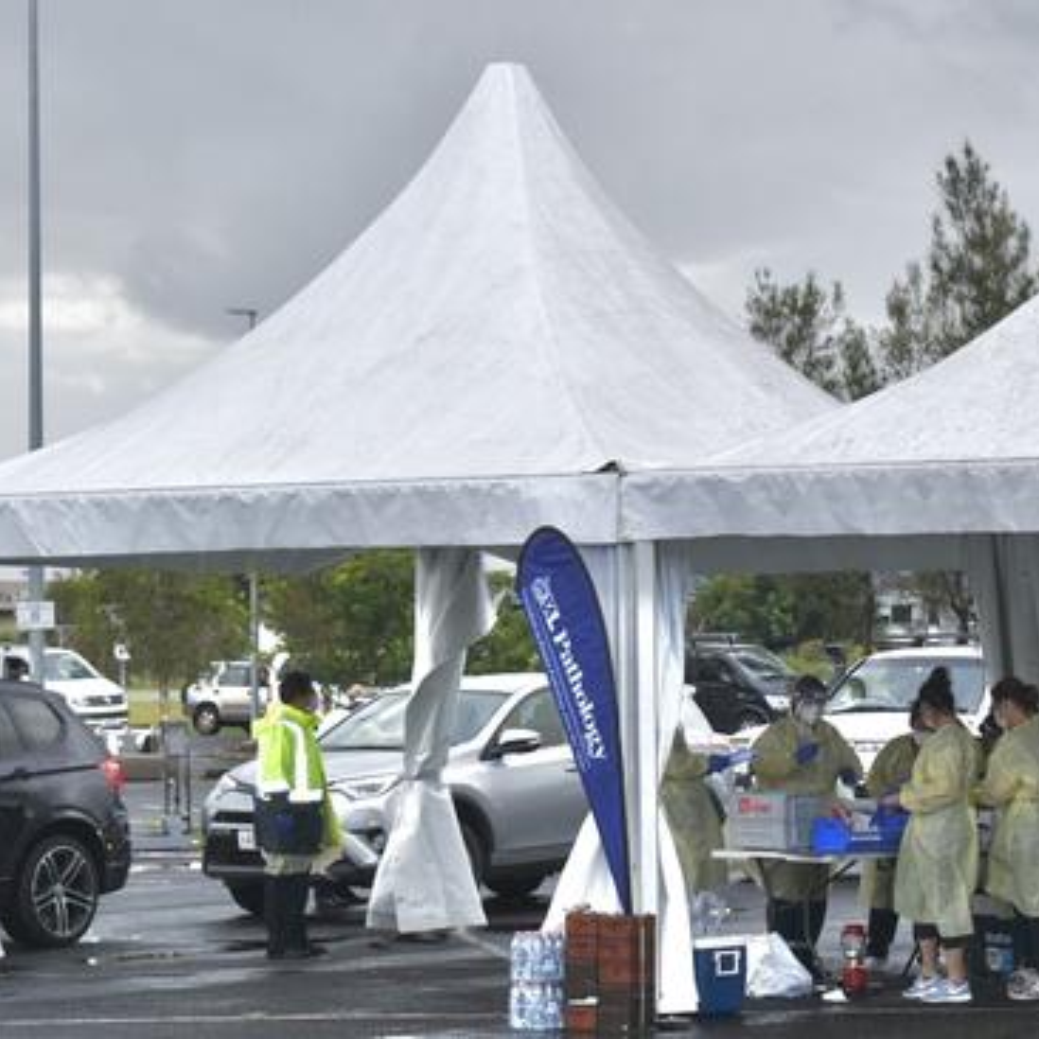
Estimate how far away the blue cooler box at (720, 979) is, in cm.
1582.0
